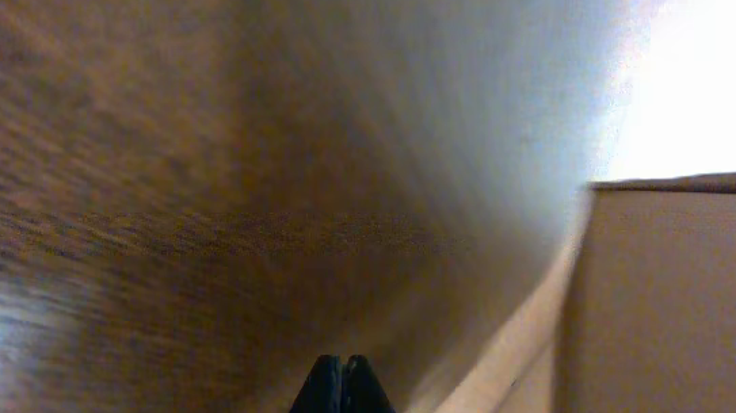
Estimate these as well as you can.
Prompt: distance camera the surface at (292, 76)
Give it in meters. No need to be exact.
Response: 0.08 m

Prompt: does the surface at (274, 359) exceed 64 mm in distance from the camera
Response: yes

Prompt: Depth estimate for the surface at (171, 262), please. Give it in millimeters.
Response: 75 mm

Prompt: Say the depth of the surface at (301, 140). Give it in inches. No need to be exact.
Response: 3 in

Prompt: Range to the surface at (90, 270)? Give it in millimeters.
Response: 64 mm

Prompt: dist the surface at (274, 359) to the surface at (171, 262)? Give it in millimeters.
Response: 53 mm

